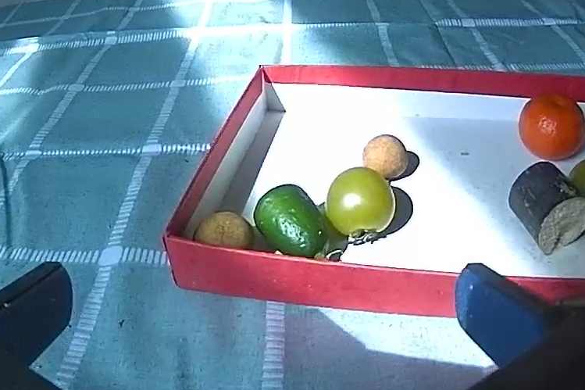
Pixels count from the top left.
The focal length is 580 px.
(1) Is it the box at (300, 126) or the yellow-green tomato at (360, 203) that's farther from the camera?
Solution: The box.
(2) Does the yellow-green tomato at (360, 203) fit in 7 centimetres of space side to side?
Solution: Yep.
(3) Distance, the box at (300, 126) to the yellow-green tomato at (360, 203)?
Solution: 124 millimetres.
